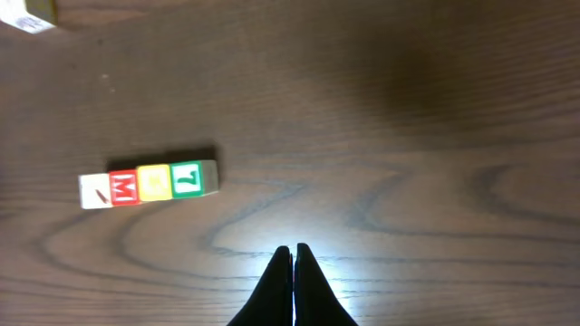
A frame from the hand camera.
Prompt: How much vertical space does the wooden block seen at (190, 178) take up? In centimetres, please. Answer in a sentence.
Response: The wooden block seen at (190, 178) rises 3.1 cm from the work surface.

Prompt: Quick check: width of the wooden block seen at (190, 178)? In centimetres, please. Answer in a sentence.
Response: The true width of the wooden block seen at (190, 178) is 3.8 cm.

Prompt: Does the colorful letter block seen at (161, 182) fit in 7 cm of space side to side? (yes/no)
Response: yes

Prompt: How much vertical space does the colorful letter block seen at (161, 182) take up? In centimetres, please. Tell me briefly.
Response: The colorful letter block seen at (161, 182) stands 3.1 cm high.

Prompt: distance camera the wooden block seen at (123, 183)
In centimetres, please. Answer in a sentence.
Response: The distance between the lens and the wooden block seen at (123, 183) is 25.6 cm.

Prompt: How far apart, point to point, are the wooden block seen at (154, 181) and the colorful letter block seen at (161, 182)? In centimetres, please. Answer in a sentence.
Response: The real-world distance between the wooden block seen at (154, 181) and the colorful letter block seen at (161, 182) is approximately 0.7 cm.

